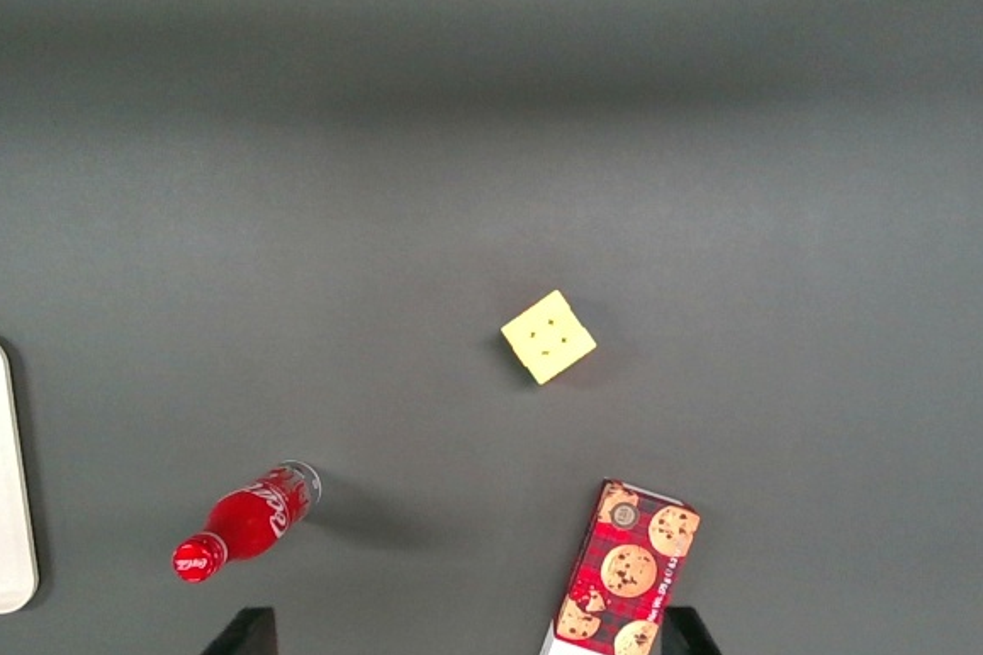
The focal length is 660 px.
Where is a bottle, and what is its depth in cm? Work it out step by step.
Location: (245, 521)
Edges: (229, 493), (262, 552)
Size in pixels = √((262 - 229)² + (552 - 493)²) = 68 px
Real size ≈ 5.2 cm
Distance = focal length · real size / size in pixels = 660 · 5.2 / 68 = 50.5 cm
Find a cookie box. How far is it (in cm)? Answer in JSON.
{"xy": [613, 615], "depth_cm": 57.1}
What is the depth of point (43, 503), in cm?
61.1
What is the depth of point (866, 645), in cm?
61.4
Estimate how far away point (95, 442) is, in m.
0.60
